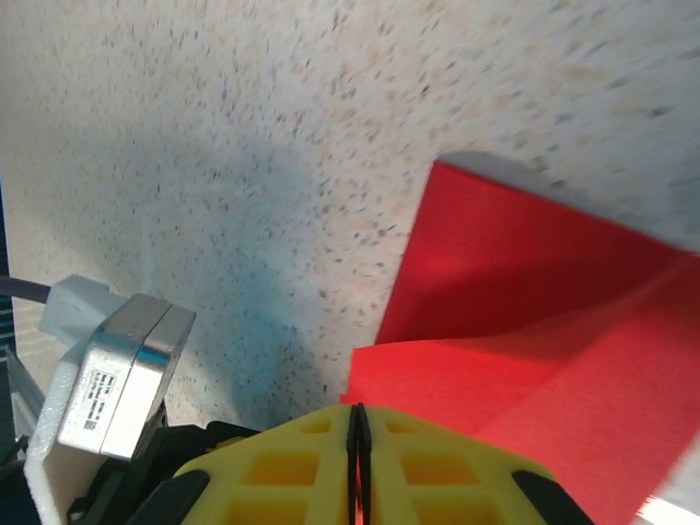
> If I'm the end effector, what's the offset to the paper located at column 525, row 275 from my fingertips? (Unit: cm)
Right: 5cm, then up: 1cm, then forward: 4cm
